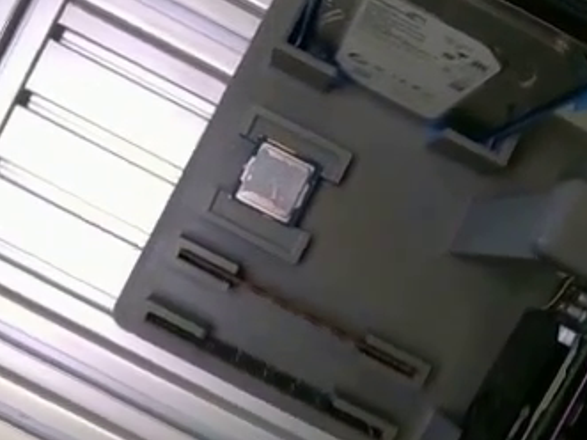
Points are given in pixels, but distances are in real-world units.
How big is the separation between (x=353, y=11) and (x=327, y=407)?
0.642ft

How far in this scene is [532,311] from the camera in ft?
1.131

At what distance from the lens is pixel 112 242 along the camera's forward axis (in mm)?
374

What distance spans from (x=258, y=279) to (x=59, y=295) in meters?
0.108

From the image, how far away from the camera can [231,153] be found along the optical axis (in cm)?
36.8

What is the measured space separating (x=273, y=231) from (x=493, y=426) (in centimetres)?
14.1

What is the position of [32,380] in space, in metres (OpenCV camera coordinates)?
(-0.142, 0.087, 0.370)

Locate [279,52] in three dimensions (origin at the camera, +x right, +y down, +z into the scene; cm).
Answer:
(-0.7, -8.1, 34.5)

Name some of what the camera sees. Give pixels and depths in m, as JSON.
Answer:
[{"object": "grey holder", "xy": [394, 268], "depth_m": 0.376}, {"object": "ram", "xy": [298, 314], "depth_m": 0.369}]

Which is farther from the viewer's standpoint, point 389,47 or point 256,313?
point 256,313

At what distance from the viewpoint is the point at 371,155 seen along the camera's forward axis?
1.236ft

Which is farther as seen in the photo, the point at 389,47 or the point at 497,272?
the point at 497,272

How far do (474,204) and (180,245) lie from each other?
0.512 ft

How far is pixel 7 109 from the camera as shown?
0.372 m

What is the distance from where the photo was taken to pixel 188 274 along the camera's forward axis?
36.4cm

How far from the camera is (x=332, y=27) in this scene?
1.027 ft

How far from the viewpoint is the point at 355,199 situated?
0.375m
